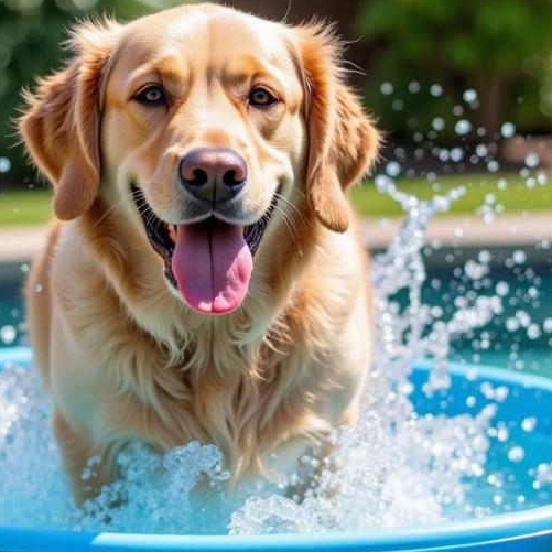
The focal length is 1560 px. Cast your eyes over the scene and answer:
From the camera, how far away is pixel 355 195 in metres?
10.4

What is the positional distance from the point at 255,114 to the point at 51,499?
120 cm

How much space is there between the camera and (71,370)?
11.7 feet

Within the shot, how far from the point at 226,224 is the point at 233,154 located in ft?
0.72

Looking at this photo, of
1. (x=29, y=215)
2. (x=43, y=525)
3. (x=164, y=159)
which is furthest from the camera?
(x=29, y=215)

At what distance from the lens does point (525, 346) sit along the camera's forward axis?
24.4 ft

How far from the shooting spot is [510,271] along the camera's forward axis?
887cm

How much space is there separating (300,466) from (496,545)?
872mm

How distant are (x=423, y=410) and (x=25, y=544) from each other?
7.67 ft

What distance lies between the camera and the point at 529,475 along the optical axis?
473 centimetres

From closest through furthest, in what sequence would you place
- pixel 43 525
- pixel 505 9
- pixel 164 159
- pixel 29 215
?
pixel 164 159 < pixel 43 525 < pixel 29 215 < pixel 505 9

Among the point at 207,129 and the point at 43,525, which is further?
the point at 43,525

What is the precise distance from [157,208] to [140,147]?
0.22 meters

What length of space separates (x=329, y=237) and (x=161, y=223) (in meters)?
0.52

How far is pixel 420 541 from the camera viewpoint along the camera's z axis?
2.82 metres

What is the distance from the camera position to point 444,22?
13.0 meters

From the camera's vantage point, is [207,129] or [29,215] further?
[29,215]

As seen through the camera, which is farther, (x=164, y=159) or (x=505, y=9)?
(x=505, y=9)

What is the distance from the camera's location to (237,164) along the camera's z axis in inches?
125

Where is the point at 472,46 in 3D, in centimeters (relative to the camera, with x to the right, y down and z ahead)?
(158, -184, 1272)

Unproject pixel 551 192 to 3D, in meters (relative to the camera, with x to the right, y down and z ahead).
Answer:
(1.90, -0.58, 10.93)

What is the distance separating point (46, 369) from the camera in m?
4.15

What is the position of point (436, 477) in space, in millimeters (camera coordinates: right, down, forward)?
(456, 572, 4429)
